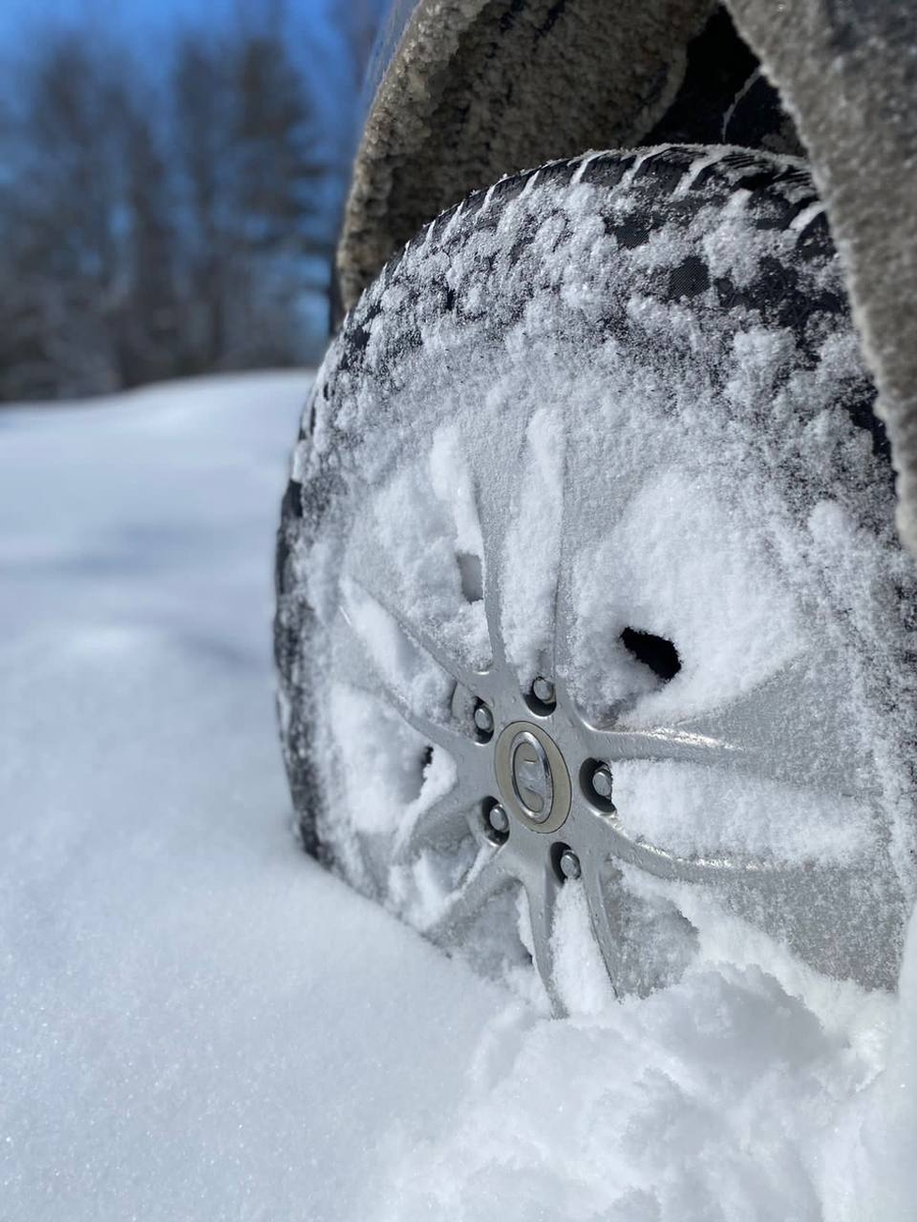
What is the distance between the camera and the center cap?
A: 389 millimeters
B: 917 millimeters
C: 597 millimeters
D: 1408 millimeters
B
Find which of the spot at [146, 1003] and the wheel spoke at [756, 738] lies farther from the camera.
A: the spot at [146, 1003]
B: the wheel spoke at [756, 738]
A
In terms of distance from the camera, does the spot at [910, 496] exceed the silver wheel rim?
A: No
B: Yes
A
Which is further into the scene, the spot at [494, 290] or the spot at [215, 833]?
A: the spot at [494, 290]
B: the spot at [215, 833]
B
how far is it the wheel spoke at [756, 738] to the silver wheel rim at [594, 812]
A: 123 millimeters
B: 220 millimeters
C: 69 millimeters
A
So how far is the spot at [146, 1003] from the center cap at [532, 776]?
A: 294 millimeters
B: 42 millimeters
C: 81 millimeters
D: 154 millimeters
A
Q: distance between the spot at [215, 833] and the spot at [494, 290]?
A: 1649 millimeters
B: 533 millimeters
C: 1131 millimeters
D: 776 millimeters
B
